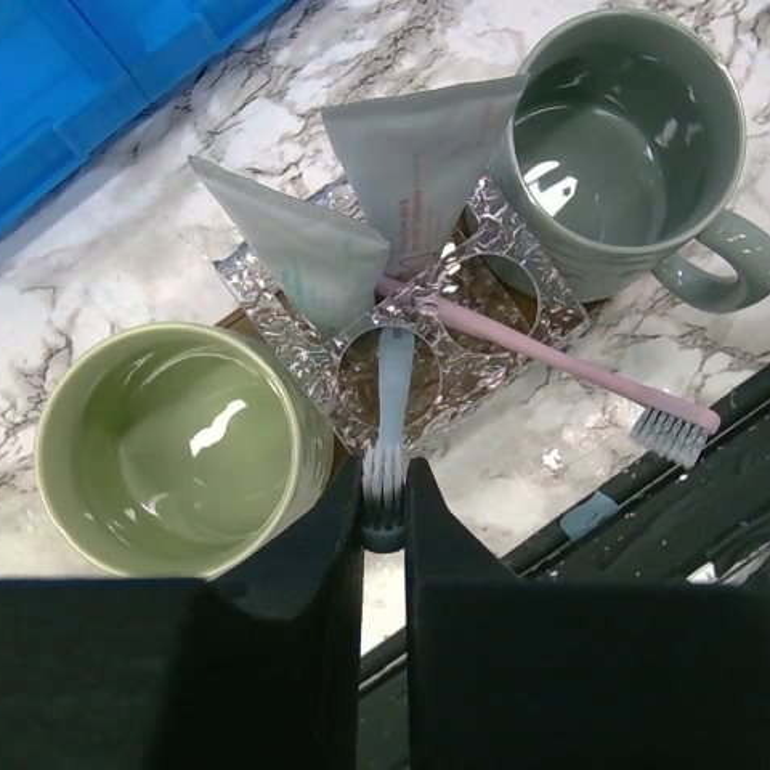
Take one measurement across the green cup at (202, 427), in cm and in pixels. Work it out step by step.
Real span ≈ 9.3 cm
Edge pixels: (64, 534), (281, 366)
Span in pixels = sqrt((281 - 64)^2 + (534 - 366)^2) = 274 px
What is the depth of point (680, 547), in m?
0.340
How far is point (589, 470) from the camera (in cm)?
33.8
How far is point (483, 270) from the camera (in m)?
0.232
